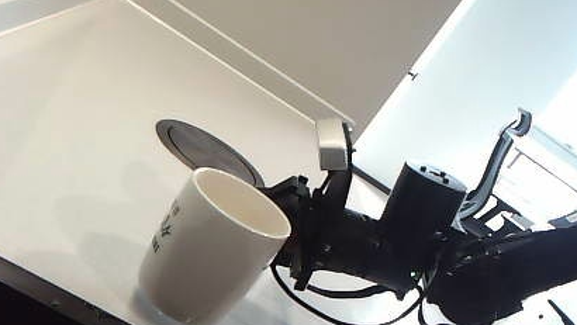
1. With the gripper at the image centre, which of its sides is more likely to bump the round metal disc, right or left?
left
2. In a top-bottom mirrored copy of this photo, which side shows the round metal disc, left or right?
left
3. If you crop this photo from the top edge downward, is the round metal disc the last of the two to be cut away, compared with the white ceramic cylindrical mug?
no
